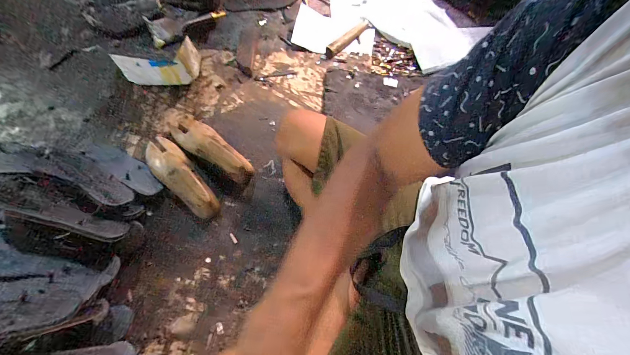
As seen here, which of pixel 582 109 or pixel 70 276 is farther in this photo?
pixel 70 276

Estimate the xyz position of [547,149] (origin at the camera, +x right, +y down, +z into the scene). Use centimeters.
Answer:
(14.8, -1.8, 17.3)

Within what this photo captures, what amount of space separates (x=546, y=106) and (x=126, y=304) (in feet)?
2.389

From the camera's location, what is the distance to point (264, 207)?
0.665 metres

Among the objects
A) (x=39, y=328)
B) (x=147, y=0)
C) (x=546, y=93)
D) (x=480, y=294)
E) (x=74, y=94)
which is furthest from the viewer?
(x=74, y=94)

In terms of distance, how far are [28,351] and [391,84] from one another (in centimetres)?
94.1

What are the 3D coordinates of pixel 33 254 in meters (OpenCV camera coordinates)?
(-0.522, 0.142, 0.506)

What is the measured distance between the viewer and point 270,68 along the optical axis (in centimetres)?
78.5

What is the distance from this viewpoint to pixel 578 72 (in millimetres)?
158

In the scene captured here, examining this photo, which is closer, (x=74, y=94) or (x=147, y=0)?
(x=147, y=0)

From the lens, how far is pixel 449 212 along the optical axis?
25.9 cm

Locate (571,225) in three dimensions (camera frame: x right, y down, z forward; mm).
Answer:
(153, 29, 162)

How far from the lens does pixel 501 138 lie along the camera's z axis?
0.680 ft

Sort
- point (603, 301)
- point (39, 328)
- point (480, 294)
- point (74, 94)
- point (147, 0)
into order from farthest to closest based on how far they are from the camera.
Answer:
point (74, 94) > point (147, 0) > point (39, 328) > point (480, 294) > point (603, 301)

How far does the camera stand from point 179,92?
0.759 metres

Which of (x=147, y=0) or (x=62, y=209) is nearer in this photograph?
(x=62, y=209)

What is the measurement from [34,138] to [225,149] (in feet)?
1.752

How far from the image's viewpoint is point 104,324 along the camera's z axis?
0.533 m

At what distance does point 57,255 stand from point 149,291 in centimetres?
18.0

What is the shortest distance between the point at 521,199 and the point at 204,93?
2.515 feet

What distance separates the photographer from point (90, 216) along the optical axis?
0.553 metres

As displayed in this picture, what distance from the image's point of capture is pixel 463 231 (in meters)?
0.233

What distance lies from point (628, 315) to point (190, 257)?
660 millimetres
